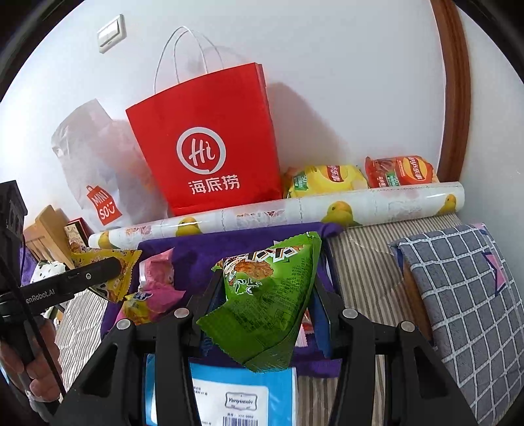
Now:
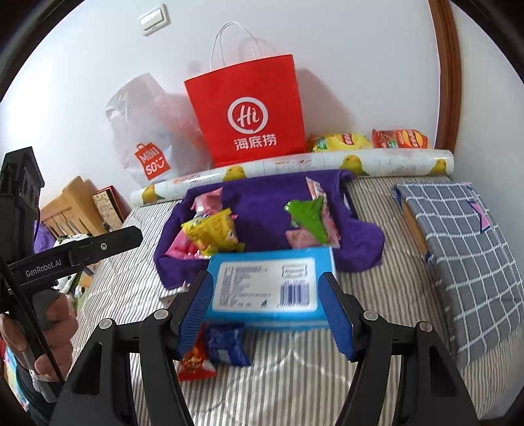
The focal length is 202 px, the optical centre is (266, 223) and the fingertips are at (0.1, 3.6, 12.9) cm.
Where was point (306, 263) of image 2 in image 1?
[256, 393]
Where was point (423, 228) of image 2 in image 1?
[431, 313]
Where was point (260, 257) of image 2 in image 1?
[200, 374]
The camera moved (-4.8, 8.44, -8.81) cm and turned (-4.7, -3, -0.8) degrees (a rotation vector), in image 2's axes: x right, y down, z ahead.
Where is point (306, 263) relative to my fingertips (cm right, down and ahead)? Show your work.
In image 1: (256, 393)
Lens distortion: too large to triangulate
Estimated depth ≈ 22.3 cm
Right of the camera ≈ 4.5 cm
Down from the camera ≈ 4.6 cm
Offset = (right, down, depth) - fingertips = (4.5, 4.6, 22.3) - (0.1, 3.6, 12.9) = (4.4, 1.0, 9.4) cm
Would closing now pinch that exact spot? no
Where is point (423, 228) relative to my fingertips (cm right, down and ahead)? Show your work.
In image 1: (431, 313)
Lens distortion: too large to triangulate
Estimated depth ≈ 23.9 cm
Right of the camera ≈ 23.9 cm
Down from the camera ≈ 0.8 cm
Offset = (right, down, depth) - fingertips = (23.9, 0.8, 23.9) - (0.1, 3.6, 12.9) = (23.8, -2.8, 11.0) cm
Would closing now pinch that exact spot? no
